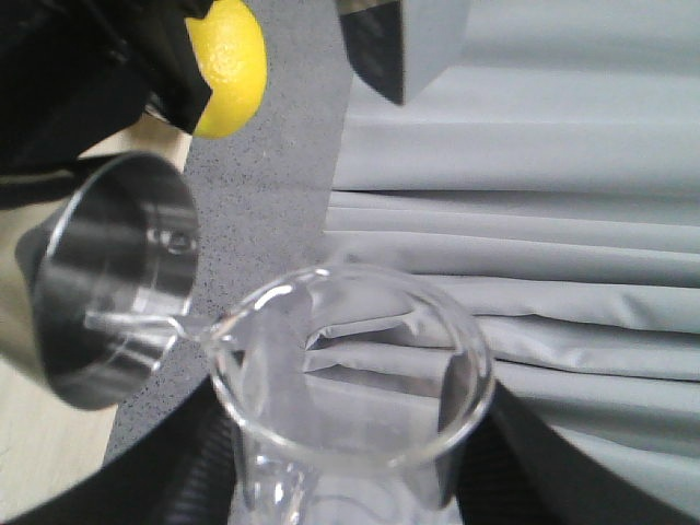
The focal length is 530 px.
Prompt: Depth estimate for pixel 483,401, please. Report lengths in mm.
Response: Measured from the camera, pixel 483,401 is 93 millimetres away.

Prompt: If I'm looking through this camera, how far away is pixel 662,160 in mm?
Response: Relative to the camera, pixel 662,160 sits at a depth of 593 millimetres.

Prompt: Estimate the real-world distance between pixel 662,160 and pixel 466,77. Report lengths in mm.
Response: In the real scene, pixel 662,160 and pixel 466,77 are separated by 261 millimetres, point to point.

